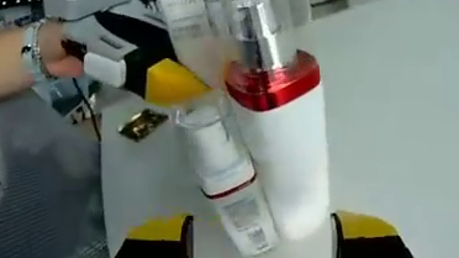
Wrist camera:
**The small bottle seen at (223,166) width?**
It's about 0.027 meters across.

